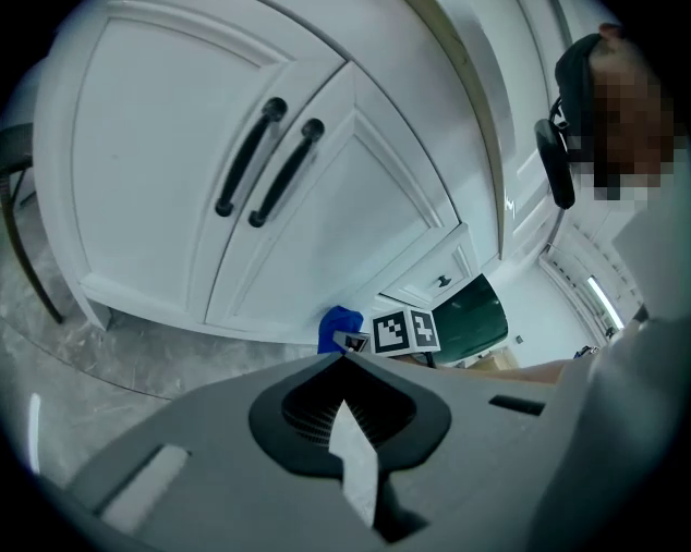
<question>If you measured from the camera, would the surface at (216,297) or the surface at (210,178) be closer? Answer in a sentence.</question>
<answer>Of the two, the surface at (216,297) and the surface at (210,178), the one nearest the camera is the surface at (210,178).</answer>
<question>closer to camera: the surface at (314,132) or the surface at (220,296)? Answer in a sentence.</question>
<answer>Between the surface at (314,132) and the surface at (220,296), the one more in the foreground is the surface at (314,132).</answer>
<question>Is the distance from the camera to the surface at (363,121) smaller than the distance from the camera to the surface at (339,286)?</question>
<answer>Yep.</answer>
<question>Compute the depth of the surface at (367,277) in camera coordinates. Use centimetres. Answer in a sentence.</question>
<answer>The range from the camera to the surface at (367,277) is 31cm.</answer>
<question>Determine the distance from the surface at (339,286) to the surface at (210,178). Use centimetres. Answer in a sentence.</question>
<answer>From the surface at (339,286) to the surface at (210,178) it is 25cm.</answer>
